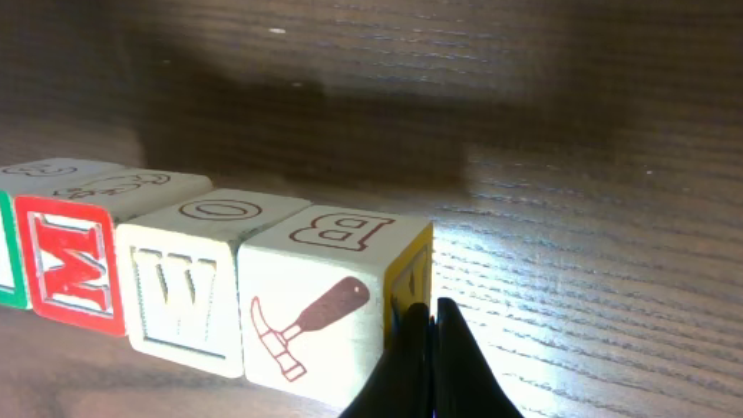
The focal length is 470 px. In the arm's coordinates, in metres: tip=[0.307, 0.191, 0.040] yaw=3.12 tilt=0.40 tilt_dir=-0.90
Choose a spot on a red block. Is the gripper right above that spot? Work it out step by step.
Red block: pixel (65, 227)
Spot straight below the gripper: (461, 264)
Offset right in the image ≈ -0.078 m
Offset up in the image ≈ 0.020 m
Image right, in the arm's axes = (cos(yaw), sin(yaw)) = (cos(3.12), sin(3.12)) = (-1.000, 0.022)
Image up, in the arm's axes = (-sin(yaw), cos(yaw)) = (-0.022, -1.000)
Move = offset right * image right + offset up * image up = -0.078 * (-1.000, 0.022) + 0.020 * (-0.022, -1.000) = (0.078, -0.022) m
New position = tip + move = (0.307, 0.191) + (0.078, -0.022) = (0.385, 0.169) m
Distance to move = sqrt(0.078^2 + (-0.022)^2) = 0.081 m
Lined up (within 0.02 m)? 0.081 >= 0.02, so no
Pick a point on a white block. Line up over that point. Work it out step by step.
White block: pixel (339, 263)
Spot straight below the gripper: (461, 264)
Offset right in the image ≈ -0.010 m
Offset up in the image ≈ 0.019 m
Image right, in the arm's axes = (cos(yaw), sin(yaw)) = (cos(3.12), sin(3.12)) = (-1.000, 0.022)
Image up, in the arm's axes = (-sin(yaw), cos(yaw)) = (-0.022, -1.000)
Move = offset right * image right + offset up * image up = -0.010 * (-1.000, 0.022) + 0.019 * (-0.022, -1.000) = (0.010, -0.019) m
New position = tip + move = (0.307, 0.191) + (0.010, -0.019) = (0.317, 0.172) m
Distance to move = sqrt(0.010^2 + (-0.019)^2) = 0.021 m
Already lined up (within 0.02 m)? 0.021 >= 0.02, so no
